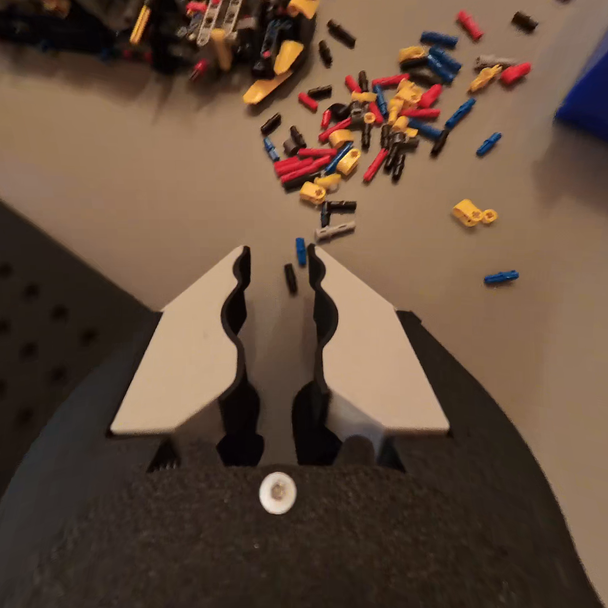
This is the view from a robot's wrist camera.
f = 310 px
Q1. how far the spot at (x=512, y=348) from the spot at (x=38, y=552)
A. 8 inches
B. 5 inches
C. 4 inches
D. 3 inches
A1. A

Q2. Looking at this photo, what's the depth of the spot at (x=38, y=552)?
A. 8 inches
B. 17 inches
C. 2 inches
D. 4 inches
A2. C

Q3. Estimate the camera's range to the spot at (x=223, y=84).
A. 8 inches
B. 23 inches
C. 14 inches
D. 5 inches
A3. A

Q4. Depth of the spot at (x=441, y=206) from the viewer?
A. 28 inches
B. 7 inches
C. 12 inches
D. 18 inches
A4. B

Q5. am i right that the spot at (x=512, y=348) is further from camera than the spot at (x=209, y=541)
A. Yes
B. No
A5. A

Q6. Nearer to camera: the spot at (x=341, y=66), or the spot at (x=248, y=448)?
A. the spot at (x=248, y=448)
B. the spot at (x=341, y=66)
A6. A

